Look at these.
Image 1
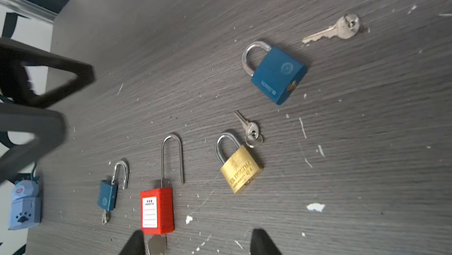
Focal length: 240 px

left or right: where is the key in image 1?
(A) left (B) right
B
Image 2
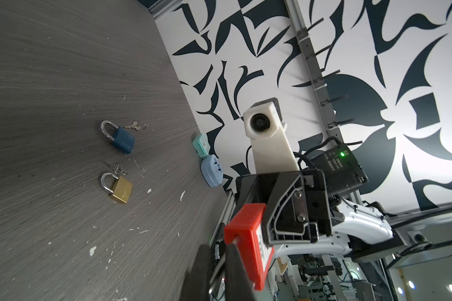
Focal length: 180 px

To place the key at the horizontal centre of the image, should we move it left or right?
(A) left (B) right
B
